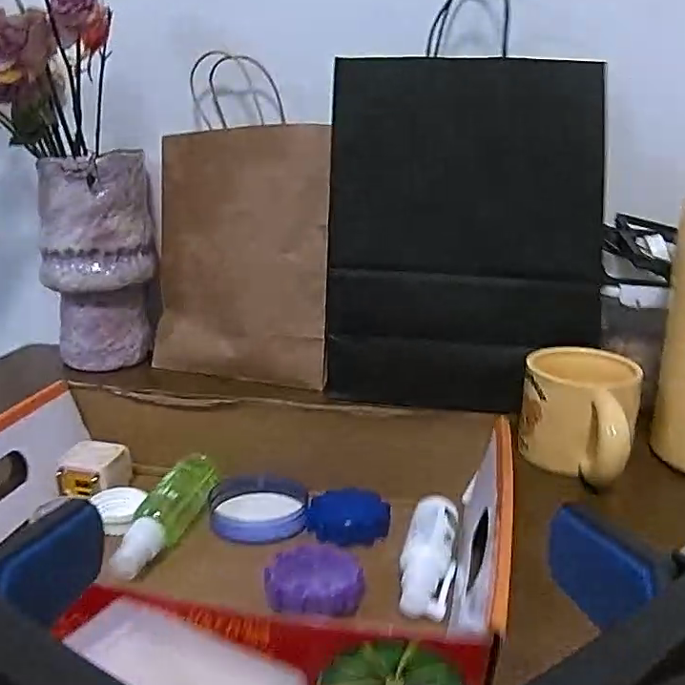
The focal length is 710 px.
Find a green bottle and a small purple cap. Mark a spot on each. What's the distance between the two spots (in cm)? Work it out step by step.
Green bottle: at (175, 502), depth ≈ 43.6 cm
Small purple cap: at (318, 579), depth ≈ 36.2 cm
Gap in the image plane ≈ 9.5 cm
Depth gap = 43.6 − 36.2 = 7.4 cm
Total distance = √(gap in the image plane² + depth gap²) = √(9.5² + 7.4²) = 12.0 cm
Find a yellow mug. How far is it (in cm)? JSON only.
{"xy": [577, 394], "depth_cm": 50.2}
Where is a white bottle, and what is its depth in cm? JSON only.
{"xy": [434, 524], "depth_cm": 40.7}
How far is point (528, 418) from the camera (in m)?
0.54
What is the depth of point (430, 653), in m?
0.25
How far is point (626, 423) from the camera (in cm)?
46.5
